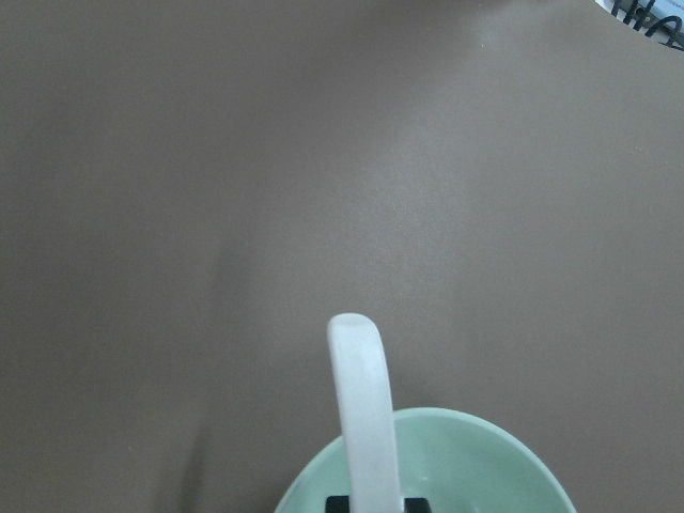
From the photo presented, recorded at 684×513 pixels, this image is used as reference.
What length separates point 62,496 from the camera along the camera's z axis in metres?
0.19

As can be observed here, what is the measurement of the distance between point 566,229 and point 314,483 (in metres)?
0.24

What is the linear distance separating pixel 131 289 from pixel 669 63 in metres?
0.48

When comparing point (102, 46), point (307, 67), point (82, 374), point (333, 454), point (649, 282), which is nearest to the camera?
point (333, 454)

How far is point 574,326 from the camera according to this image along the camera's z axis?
0.978 ft

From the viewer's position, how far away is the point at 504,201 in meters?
0.32

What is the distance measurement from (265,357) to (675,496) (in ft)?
0.80

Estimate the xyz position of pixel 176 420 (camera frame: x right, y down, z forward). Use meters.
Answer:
(-0.071, 0.069, 0.213)

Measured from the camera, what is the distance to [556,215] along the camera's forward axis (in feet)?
1.07

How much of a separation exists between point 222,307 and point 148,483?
0.08 meters

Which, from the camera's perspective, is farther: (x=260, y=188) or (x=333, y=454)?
(x=260, y=188)

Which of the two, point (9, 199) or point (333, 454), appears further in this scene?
point (9, 199)

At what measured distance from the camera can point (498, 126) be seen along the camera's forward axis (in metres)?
0.34

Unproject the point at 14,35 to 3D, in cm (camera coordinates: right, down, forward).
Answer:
(-16.8, -11.5, 25.3)

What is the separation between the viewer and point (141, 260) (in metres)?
0.23

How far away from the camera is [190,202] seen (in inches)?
9.87

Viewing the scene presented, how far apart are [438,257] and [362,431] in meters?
0.18

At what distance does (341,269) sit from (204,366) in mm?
84

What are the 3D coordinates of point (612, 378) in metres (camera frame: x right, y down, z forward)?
(0.159, 0.071, 0.293)

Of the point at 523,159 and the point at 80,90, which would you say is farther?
the point at 523,159

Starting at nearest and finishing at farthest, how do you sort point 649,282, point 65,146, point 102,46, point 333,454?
point 333,454 → point 65,146 → point 102,46 → point 649,282

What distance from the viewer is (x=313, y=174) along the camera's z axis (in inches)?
11.00

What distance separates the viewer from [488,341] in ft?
0.90
